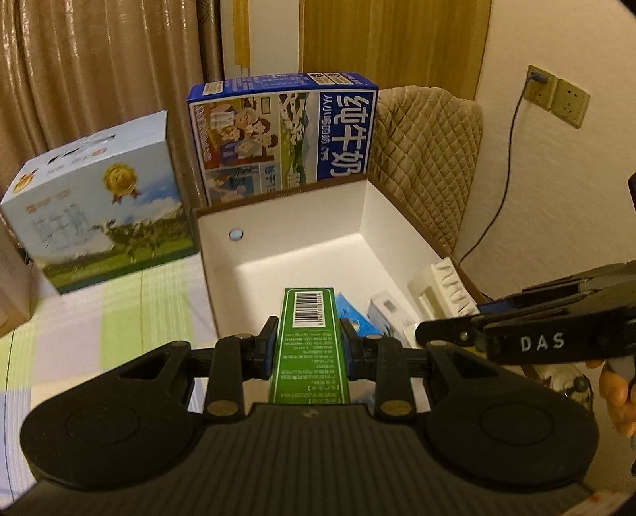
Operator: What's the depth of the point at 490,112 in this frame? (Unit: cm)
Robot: 61.1 cm
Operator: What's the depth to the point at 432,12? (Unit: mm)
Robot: 421 mm
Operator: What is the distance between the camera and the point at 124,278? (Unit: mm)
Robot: 406 mm
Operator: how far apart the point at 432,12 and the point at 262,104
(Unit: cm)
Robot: 43.2 cm
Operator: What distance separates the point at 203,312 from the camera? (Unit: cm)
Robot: 37.5 cm
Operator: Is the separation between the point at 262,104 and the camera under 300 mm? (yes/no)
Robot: no
